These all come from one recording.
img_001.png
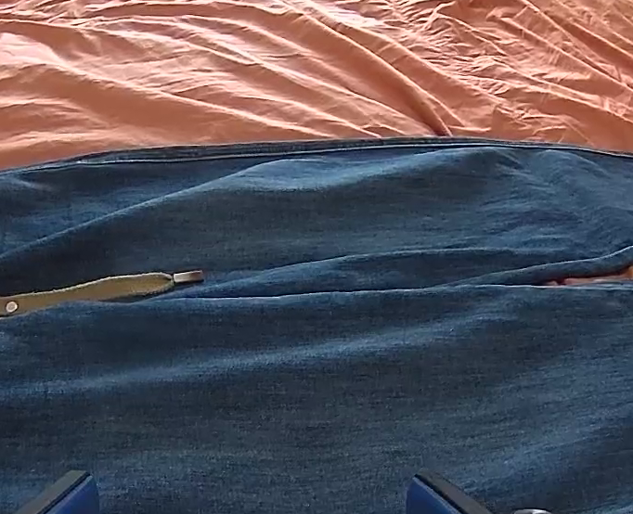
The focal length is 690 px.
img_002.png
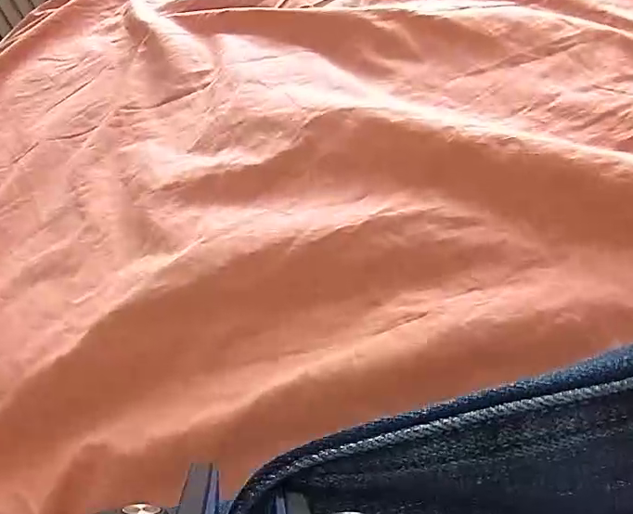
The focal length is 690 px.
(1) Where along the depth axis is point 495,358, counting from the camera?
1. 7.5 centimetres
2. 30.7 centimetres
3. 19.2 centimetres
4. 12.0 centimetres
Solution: 2.
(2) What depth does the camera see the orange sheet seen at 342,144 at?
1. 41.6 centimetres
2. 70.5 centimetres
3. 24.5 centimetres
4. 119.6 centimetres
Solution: 1.
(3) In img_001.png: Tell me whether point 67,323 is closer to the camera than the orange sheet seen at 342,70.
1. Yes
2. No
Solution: 1.
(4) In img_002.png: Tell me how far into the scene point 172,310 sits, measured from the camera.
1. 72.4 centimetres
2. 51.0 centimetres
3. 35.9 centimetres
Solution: 3.
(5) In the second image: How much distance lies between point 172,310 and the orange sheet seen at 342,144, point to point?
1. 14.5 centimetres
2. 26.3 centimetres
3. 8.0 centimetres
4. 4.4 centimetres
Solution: 1.
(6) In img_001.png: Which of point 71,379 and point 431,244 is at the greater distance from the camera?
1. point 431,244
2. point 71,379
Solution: 1.
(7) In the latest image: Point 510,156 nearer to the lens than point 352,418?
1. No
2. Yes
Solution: 1.
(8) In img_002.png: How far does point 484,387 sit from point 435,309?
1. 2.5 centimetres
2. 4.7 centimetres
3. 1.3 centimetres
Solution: 2.
